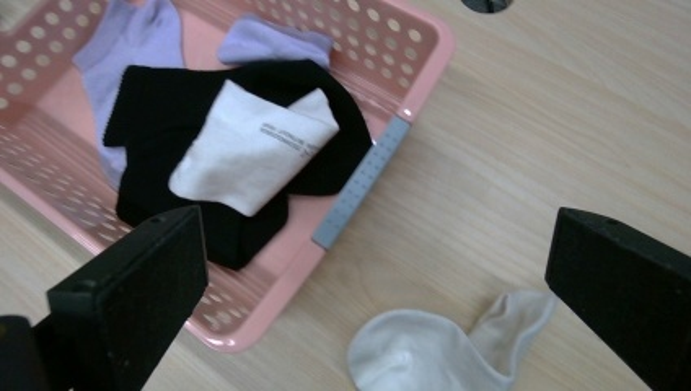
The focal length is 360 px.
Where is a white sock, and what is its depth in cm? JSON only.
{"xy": [413, 354], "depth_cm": 22.8}
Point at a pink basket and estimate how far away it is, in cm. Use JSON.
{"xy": [395, 44], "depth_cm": 23.2}
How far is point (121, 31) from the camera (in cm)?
30.1
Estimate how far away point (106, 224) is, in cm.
21.1
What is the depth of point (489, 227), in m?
0.250
